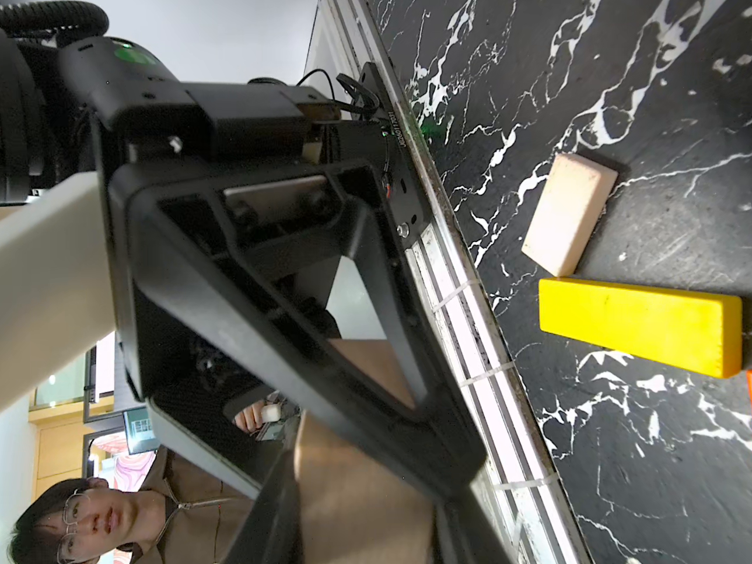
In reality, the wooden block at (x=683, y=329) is 3.1 cm wide.
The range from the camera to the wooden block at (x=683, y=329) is 16.7 cm.
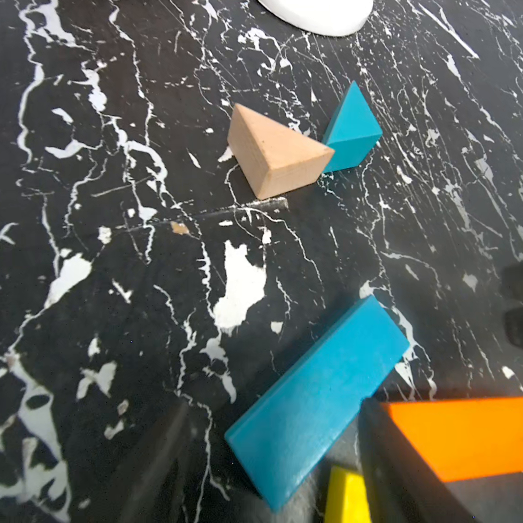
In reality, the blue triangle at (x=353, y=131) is 2.9 cm wide.
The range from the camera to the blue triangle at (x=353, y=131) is 17.2 cm.
